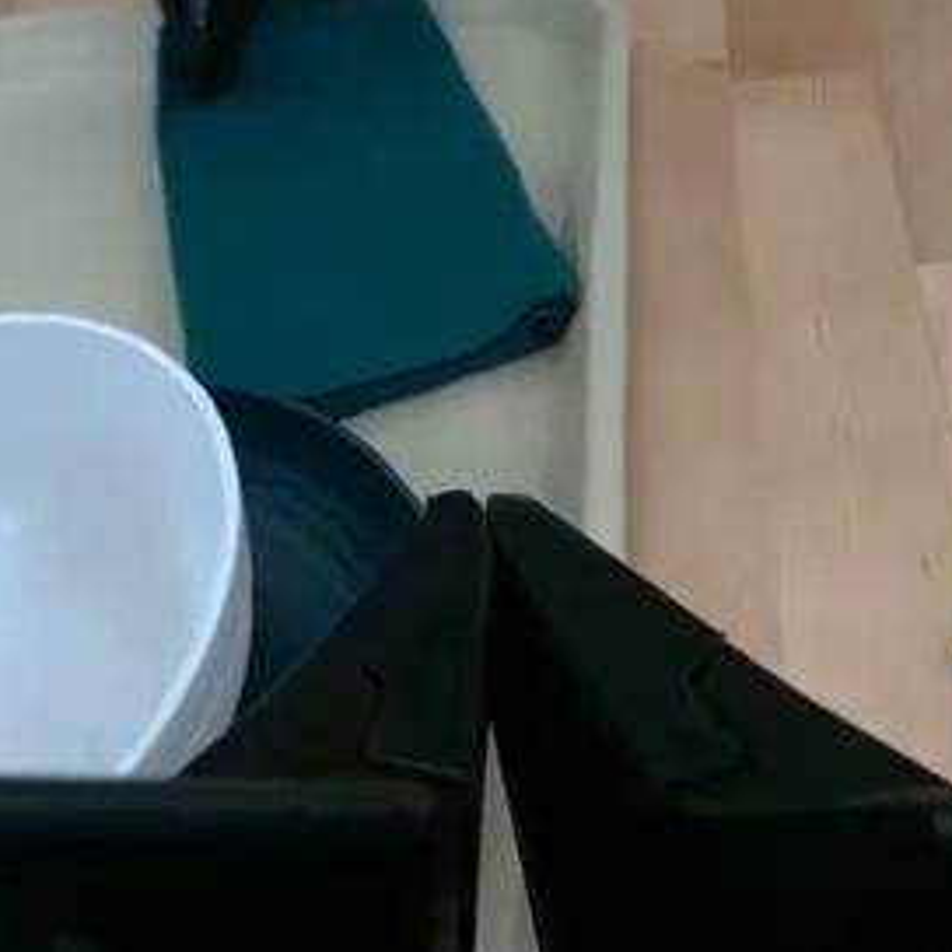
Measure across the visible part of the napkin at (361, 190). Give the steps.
True size ~ 12.3 cm
Endpoints: (172, 257), (502, 141)
Apparent size = sqrt((502 - 172)**2 + (257 - 141)**2) = 350 px
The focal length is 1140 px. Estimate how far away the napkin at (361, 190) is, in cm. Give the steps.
Depth = focal length * true size / apparent size = 1140 * 12.3 / 350 = 40.1 cm
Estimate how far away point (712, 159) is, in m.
0.383
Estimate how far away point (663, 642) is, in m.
0.073
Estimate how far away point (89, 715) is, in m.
0.270
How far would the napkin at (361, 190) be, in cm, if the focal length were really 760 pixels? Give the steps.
Depth = focal length * true size / apparent size = 760 * 12.3 / 350 = 26.7 cm
